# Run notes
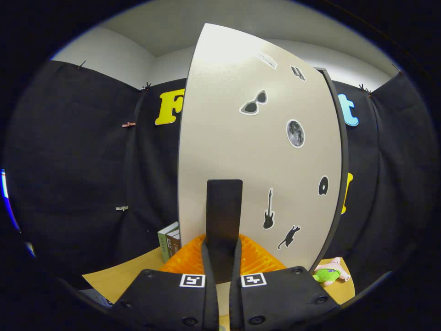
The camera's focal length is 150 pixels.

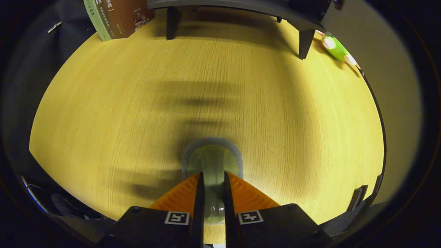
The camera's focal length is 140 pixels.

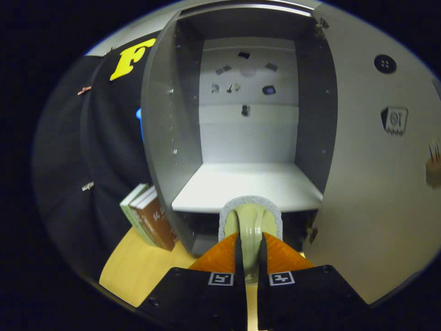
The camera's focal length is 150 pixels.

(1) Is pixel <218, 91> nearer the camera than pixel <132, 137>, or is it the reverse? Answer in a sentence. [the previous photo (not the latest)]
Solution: The nearer one is pixel <132, 137>.
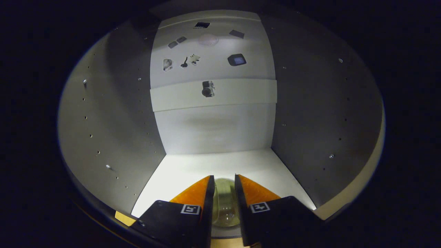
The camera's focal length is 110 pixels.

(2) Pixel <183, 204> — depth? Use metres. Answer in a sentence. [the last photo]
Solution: That's 0.069 m.
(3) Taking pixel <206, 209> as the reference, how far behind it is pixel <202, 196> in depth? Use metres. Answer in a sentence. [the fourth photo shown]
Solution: That's about 0.021 m.
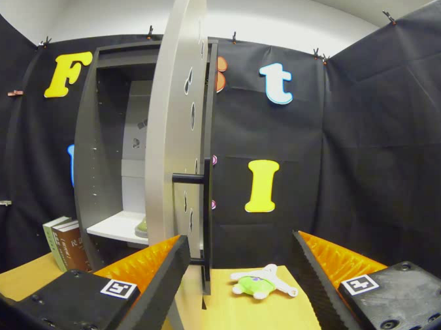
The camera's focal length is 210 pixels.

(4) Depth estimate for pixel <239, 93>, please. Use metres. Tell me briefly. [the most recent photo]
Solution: Close to 1.059 m.
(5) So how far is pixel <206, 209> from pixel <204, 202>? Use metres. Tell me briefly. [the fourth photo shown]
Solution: Around 0.010 m.
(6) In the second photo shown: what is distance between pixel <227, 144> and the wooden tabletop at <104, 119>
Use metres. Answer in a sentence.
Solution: They're about 0.190 m apart.
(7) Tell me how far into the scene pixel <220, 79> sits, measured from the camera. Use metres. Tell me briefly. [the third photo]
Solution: Somewhere near 0.440 m.
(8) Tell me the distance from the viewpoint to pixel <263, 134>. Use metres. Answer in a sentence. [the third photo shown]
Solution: It's about 0.490 m away.
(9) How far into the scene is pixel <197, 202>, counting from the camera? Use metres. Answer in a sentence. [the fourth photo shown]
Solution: That's 0.079 m.
